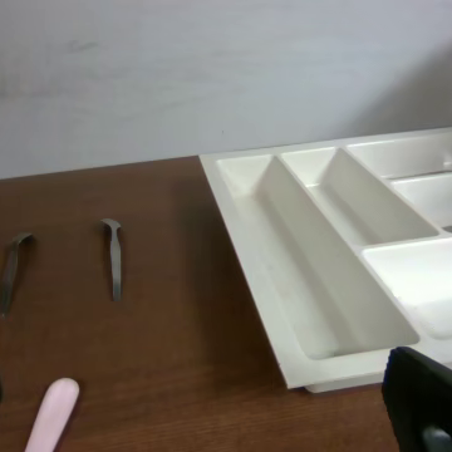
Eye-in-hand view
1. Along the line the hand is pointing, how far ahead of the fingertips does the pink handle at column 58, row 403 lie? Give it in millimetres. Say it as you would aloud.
one hundred twenty-one millimetres
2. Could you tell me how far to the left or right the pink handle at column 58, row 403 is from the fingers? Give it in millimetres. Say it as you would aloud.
left: ninety-one millimetres
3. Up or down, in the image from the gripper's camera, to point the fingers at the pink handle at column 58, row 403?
down
